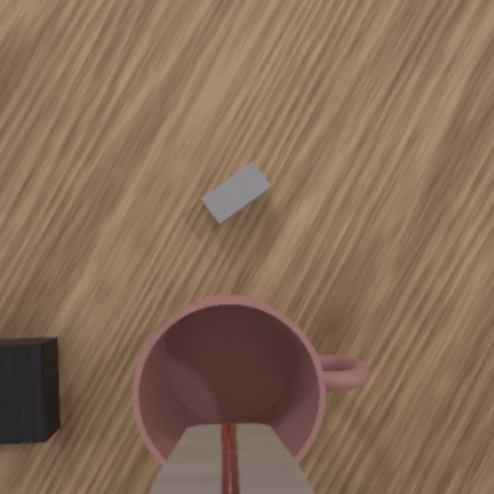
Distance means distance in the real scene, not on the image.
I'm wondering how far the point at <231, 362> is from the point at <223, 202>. 10 centimetres
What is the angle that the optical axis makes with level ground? 87 deg
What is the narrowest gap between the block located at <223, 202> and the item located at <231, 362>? 4 centimetres
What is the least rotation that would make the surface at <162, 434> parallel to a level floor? 89 deg
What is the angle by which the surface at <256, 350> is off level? 0 deg
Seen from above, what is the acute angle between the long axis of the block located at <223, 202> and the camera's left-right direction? 36 deg
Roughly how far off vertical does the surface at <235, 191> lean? 90 deg
